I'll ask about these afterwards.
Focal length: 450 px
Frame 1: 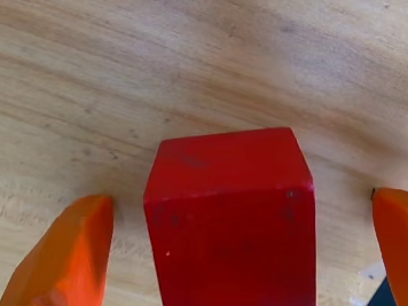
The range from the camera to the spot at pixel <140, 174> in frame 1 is 14.5 centimeters.
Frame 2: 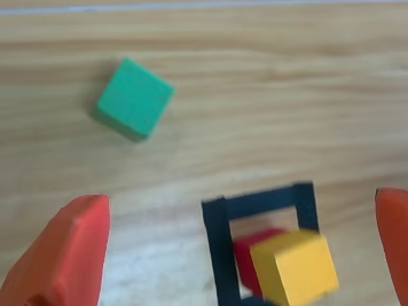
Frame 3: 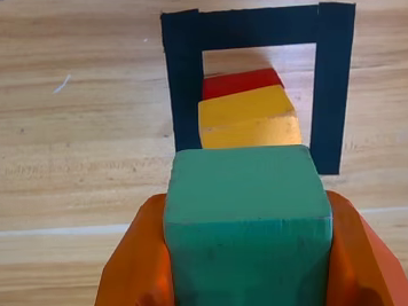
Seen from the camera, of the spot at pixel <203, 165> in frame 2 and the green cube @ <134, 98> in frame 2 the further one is the spot at pixel <203, 165> in frame 2.
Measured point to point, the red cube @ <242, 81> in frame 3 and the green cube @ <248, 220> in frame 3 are 14.1 centimeters apart.
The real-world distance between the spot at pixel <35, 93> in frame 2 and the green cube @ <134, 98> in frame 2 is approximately 7.5 centimeters.
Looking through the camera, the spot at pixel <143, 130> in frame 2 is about 30.2 centimeters away.
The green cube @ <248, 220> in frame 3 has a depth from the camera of 10.9 centimeters.
